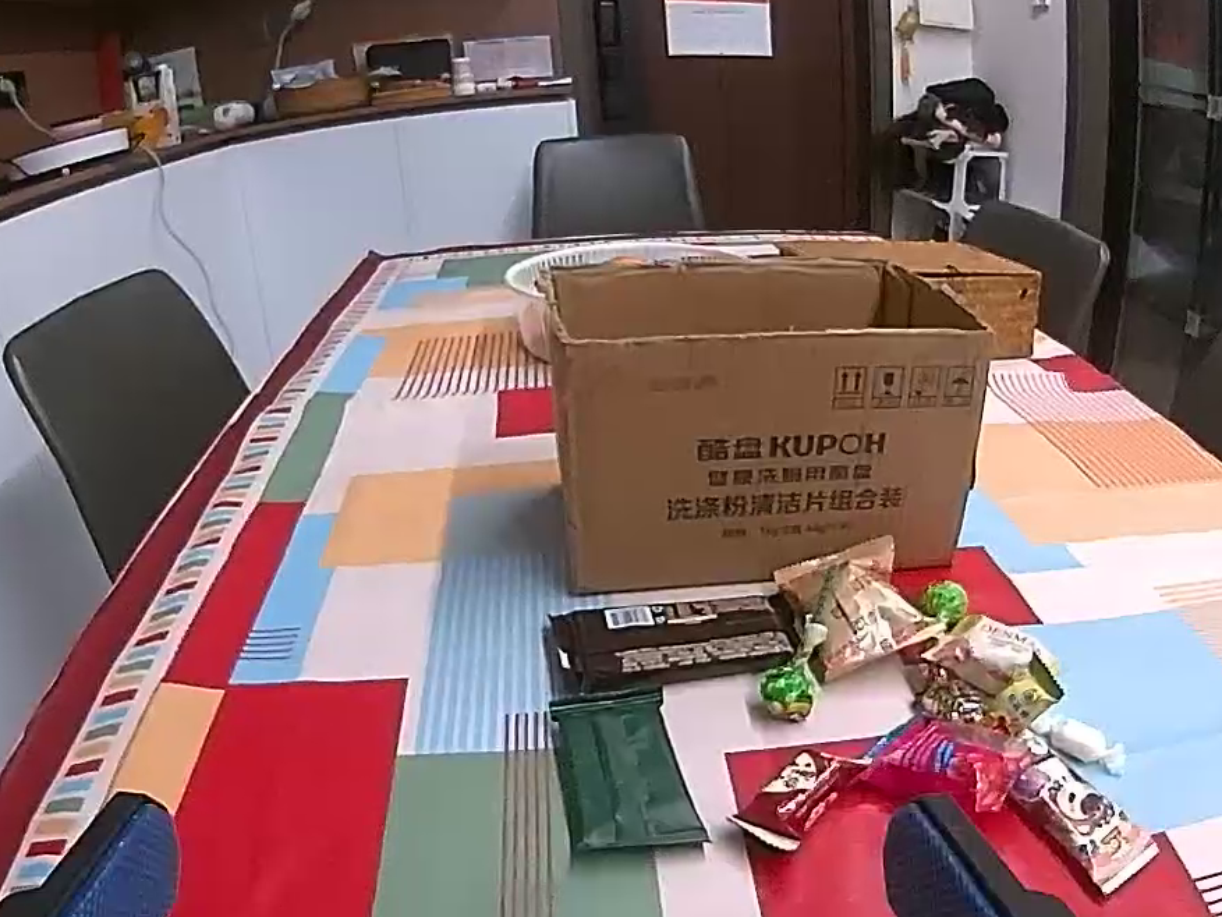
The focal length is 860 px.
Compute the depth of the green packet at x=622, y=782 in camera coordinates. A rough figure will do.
roughly 34 cm
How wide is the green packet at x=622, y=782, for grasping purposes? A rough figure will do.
roughly 5 cm
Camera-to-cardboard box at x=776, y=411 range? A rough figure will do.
roughly 41 cm
